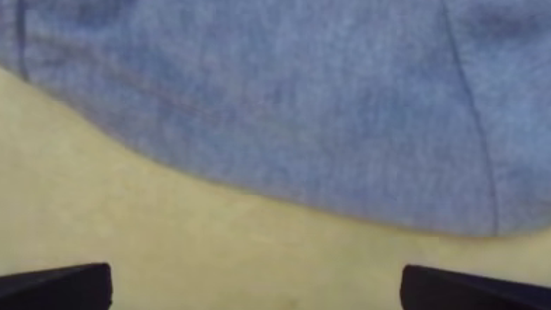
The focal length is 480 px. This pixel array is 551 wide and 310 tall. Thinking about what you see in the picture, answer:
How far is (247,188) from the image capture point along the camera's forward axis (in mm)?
170

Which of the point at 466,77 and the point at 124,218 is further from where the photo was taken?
the point at 124,218

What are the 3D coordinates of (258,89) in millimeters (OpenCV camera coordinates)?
(-6, -22, 163)

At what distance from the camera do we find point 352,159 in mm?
165

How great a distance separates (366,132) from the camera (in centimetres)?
16.3

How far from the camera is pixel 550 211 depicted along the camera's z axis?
0.527 feet

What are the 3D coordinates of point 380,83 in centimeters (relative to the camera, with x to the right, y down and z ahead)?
(3.6, -2.4, 15.9)

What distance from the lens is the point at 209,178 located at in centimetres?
17.1

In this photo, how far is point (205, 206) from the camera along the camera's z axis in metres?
0.17

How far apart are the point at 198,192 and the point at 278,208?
0.03 meters

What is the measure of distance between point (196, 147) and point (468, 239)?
0.343 ft

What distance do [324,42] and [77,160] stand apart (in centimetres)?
10.2

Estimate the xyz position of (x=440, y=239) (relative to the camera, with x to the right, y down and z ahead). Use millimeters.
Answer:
(60, 31, 166)

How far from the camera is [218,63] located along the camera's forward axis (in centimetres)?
16.3

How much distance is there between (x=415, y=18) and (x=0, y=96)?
162 millimetres

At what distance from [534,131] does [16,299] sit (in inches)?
6.51

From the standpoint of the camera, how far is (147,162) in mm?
172

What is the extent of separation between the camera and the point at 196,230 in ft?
0.57

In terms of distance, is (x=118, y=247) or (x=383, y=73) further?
(x=118, y=247)

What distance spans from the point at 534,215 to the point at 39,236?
197 millimetres
